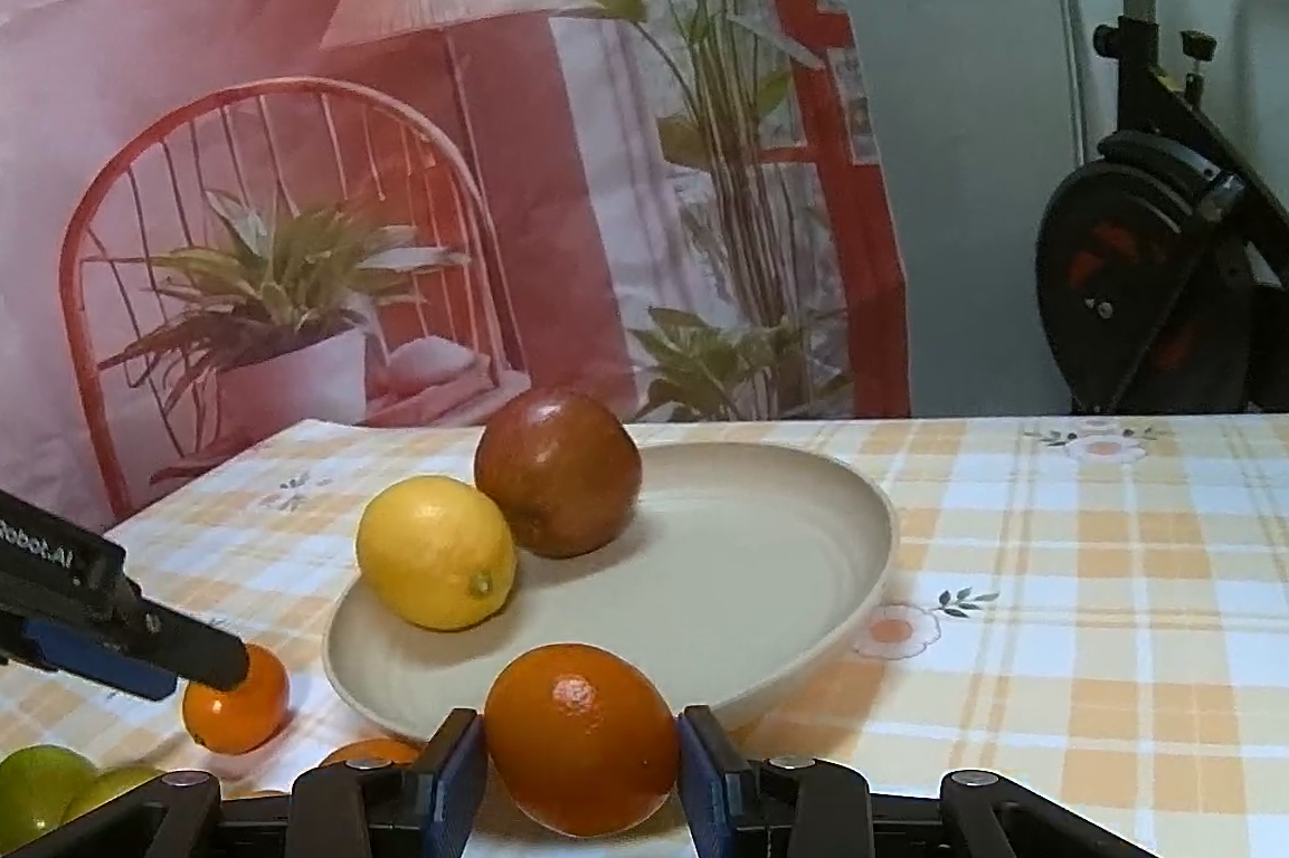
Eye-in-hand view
To get the orange at (578, 728) sliding toward the exercise bike at (1156, 305), which side of it do I hit, right or left, camera view? left
If y counts upward from the bottom of the image, does min(y of the lemon at (436, 547), y of the orange at (578, 728)) equal the y of the lemon at (436, 547)? no
When painting this scene from back to front, would the small brown fruit at (560, 467) be painted before the orange at (578, 728)? yes
As the camera sees it, on which side, left or right, is the exercise bike at (1156, 305) free to be touched without a sideways swipe also catching the lemon at (436, 547)? right
